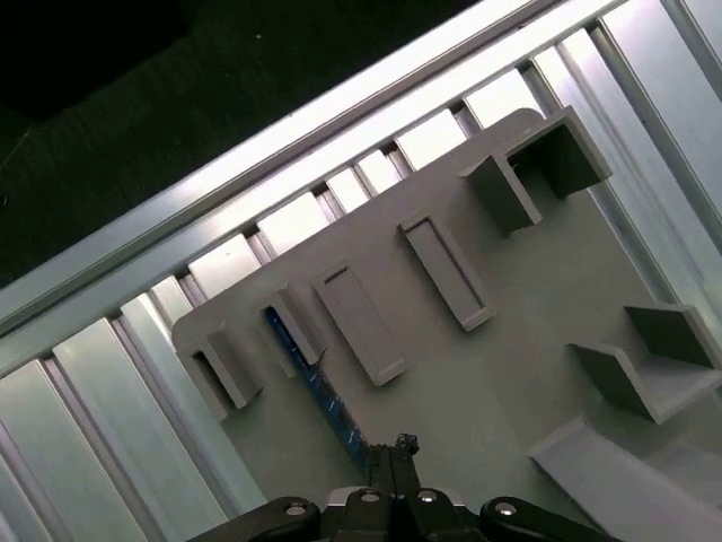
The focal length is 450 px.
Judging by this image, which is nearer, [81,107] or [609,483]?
[609,483]

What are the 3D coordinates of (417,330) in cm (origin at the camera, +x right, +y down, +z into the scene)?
(2.8, 2.5, 21.3)

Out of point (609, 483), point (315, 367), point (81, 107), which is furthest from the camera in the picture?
point (81, 107)

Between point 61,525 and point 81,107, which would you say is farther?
point 81,107

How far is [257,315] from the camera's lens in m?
0.190

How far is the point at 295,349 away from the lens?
0.191 m

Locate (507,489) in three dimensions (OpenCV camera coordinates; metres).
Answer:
(0.071, 0.102, 0.214)

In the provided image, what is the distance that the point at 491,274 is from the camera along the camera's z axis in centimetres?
21.3

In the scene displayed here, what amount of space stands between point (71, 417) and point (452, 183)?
0.716 ft

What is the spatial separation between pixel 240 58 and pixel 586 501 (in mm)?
1122

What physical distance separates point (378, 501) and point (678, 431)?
0.599ft

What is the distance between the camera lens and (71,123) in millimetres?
1042

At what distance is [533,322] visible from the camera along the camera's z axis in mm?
213

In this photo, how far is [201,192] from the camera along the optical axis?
0.219 metres

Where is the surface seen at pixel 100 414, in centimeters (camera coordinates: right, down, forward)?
(-12.8, 6.8, 21.8)

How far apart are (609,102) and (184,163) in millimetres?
995

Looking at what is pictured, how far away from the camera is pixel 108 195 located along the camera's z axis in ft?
3.420

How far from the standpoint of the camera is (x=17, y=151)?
3.417 feet

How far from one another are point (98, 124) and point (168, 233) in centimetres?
102.9

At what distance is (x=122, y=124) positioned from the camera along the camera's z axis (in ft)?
3.420

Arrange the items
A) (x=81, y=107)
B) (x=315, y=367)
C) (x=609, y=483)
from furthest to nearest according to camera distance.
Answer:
(x=81, y=107), (x=315, y=367), (x=609, y=483)

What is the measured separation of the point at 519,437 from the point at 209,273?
170 mm

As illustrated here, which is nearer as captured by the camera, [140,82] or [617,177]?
[617,177]
